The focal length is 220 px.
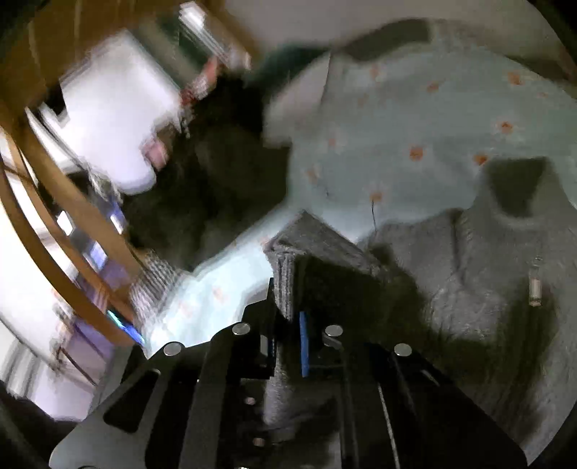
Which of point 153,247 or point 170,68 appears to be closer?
point 153,247

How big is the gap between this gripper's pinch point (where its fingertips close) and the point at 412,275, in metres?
0.11

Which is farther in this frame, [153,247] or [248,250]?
[153,247]

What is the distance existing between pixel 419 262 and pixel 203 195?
1.731 feet

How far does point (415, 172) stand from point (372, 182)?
65 mm

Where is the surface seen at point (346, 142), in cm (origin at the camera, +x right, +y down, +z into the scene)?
(10.0, -16.5, 35.8)

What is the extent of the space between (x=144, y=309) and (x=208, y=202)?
0.37 metres

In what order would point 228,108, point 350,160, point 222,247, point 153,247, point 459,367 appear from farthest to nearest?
point 228,108, point 153,247, point 222,247, point 350,160, point 459,367

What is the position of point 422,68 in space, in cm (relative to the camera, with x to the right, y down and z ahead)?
(23.1, -29.1, 25.0)

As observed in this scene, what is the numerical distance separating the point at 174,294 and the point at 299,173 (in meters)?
0.39

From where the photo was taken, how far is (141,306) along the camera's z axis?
540 mm

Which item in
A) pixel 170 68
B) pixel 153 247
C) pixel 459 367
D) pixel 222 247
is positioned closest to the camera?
pixel 459 367

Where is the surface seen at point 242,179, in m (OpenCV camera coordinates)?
(-0.105, -0.131, 0.497)

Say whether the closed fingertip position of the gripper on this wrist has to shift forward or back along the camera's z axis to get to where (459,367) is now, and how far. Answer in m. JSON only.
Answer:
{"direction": "back", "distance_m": 0.023}

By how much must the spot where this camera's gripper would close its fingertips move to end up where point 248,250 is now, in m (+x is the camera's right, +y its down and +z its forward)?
(-0.072, -0.013, 0.264)

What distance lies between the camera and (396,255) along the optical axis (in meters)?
0.18

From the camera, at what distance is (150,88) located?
1487mm

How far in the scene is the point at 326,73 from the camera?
18.25 inches

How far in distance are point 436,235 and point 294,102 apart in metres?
0.51

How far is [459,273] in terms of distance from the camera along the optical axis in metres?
0.13

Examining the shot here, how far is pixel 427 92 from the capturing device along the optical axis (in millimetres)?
248

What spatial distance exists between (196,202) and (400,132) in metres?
0.49

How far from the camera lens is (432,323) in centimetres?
13.1

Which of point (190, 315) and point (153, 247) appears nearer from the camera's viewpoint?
point (190, 315)

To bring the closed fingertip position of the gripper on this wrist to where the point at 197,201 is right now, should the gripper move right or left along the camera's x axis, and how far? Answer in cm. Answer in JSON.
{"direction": "left", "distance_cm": 24.0}

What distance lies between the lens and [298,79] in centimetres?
54.7

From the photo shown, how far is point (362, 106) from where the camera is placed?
346 millimetres
